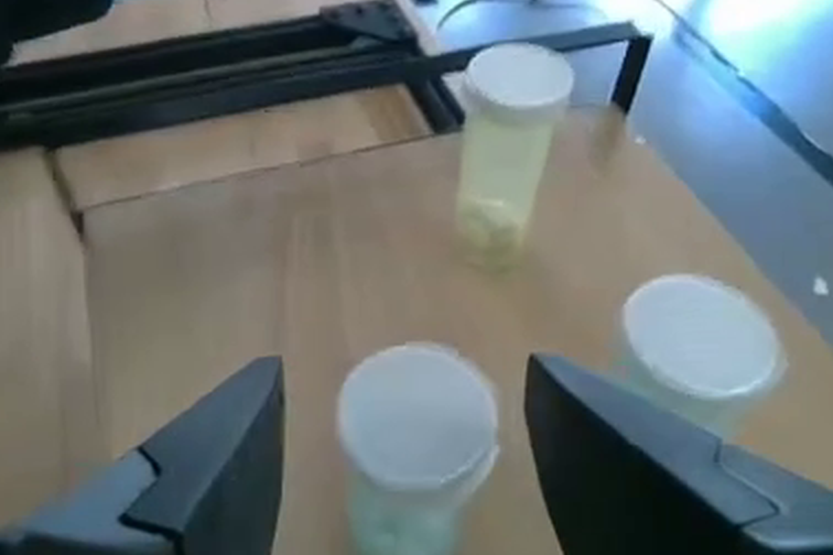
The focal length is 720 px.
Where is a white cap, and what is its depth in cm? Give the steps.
Pixel: (699, 335)
Endpoints: (624, 336), (776, 336)
Apparent size = 776 - 624 = 152 px
True size: about 2.7 cm
Depth = focal length * true size / apparent size = 720 * 2.7 / 152 = 12.8 cm
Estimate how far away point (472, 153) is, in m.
0.20
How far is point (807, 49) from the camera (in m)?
2.06
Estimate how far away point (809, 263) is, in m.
1.52
